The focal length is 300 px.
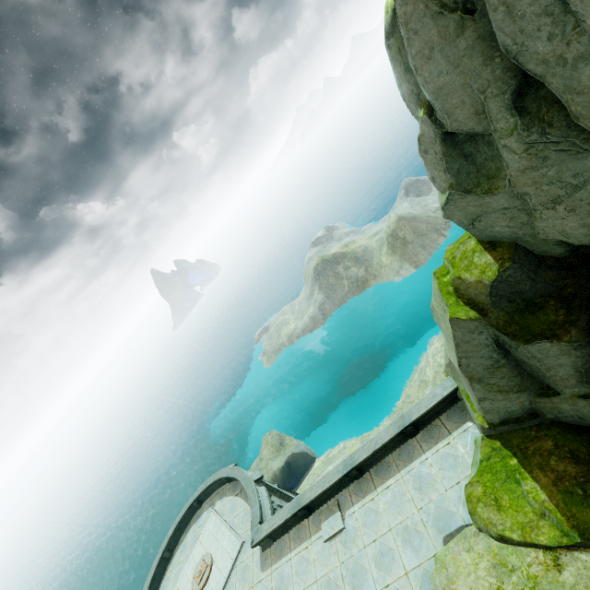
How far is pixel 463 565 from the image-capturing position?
9750 millimetres

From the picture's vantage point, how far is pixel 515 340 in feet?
29.0

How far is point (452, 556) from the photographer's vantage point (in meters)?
10.2

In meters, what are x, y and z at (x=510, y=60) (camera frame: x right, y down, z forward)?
(3.49, -3.81, 4.79)

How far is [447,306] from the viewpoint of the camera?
9.90m

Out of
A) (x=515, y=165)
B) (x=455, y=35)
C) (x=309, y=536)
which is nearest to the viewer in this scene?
(x=455, y=35)

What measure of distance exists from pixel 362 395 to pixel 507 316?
29650 millimetres

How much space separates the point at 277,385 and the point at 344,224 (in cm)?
4219

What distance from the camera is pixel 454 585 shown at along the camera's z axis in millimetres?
9586

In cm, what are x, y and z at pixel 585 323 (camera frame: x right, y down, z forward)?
(816, 79, 827)

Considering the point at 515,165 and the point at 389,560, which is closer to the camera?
the point at 515,165

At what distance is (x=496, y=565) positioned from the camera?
29.9 feet

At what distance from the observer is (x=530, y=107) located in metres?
5.15

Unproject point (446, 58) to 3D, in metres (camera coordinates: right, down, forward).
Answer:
(2.66, -4.14, 5.17)

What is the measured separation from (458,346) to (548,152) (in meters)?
6.43

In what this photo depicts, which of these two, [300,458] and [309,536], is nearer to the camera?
[309,536]

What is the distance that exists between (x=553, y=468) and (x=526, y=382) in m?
2.65

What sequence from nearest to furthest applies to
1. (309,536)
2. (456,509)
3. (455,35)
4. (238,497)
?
1. (455,35)
2. (456,509)
3. (309,536)
4. (238,497)

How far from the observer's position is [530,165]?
224 inches

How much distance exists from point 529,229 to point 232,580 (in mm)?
22609

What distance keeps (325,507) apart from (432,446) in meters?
6.56

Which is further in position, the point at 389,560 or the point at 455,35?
the point at 389,560

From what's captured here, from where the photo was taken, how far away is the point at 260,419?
4612 cm
